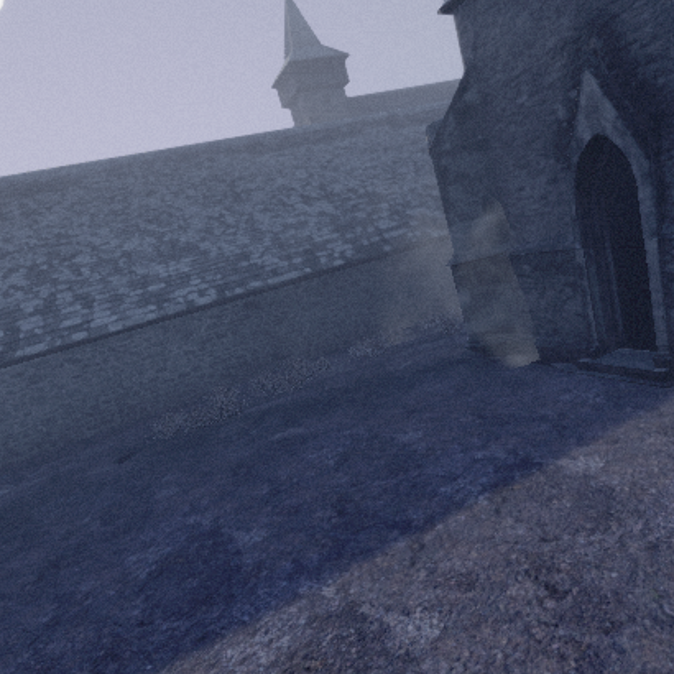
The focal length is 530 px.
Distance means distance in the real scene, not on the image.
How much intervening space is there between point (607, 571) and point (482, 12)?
1040 cm

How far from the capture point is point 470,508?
21.0 ft

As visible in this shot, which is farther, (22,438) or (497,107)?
(22,438)

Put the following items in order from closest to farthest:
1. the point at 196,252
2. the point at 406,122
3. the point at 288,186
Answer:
the point at 196,252 → the point at 288,186 → the point at 406,122

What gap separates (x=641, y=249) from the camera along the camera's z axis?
8958 mm

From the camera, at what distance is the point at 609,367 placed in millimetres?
9301

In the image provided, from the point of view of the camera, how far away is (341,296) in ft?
63.1

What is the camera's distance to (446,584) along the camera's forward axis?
518cm

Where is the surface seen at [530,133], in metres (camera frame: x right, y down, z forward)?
(3.81, -3.95, 10.24)

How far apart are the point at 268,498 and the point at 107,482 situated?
16.7 feet

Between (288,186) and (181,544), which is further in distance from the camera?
(288,186)

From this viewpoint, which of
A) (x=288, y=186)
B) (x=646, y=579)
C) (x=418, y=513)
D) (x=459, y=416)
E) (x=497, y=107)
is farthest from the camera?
(x=288, y=186)

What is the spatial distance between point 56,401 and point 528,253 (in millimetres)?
14004

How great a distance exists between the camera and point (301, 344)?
61.8ft

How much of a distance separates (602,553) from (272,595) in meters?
3.62

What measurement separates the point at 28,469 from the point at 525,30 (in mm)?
15825

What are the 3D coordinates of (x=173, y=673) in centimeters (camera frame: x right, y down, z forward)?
(-160, 334, 518)

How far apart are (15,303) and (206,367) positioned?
5900 millimetres

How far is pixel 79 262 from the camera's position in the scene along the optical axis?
1852 centimetres

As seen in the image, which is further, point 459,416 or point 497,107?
point 497,107

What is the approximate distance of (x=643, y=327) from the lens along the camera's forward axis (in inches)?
369

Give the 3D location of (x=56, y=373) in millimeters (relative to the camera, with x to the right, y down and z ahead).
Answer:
(-8198, 1160, 16394)

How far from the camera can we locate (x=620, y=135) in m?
8.16
